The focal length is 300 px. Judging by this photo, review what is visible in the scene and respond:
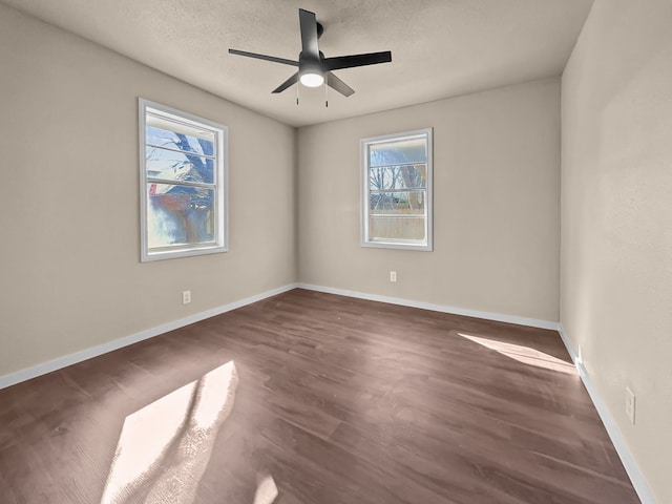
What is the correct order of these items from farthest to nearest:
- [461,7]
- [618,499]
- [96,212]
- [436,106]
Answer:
[436,106]
[96,212]
[461,7]
[618,499]

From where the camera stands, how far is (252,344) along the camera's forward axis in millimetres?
2830

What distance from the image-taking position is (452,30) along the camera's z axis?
2334 millimetres

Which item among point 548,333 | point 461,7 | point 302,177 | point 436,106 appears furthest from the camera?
point 302,177

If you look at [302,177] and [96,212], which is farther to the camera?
[302,177]

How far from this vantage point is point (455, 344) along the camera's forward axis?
280 centimetres

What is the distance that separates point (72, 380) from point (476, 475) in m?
2.66

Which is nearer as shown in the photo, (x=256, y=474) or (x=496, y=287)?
(x=256, y=474)

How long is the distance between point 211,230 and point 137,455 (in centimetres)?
263

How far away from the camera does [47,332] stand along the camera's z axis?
2.31 metres

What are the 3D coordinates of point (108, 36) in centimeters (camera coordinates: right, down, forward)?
(-180, -170, 240)

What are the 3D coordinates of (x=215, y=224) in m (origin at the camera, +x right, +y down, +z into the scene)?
(-1.48, -0.34, 3.75)

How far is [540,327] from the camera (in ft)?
10.6

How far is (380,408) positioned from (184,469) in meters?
1.08

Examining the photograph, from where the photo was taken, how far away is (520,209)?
329 centimetres

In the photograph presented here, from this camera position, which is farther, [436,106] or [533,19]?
[436,106]

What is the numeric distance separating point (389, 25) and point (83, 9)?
2154 mm

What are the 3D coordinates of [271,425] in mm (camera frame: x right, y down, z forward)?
(-363, 976, 1709)

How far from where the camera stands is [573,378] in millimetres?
2189

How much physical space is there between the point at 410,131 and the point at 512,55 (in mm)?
1352

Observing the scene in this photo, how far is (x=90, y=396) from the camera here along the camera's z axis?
2004 millimetres

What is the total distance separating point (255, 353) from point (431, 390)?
4.82 ft

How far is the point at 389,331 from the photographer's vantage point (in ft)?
10.4
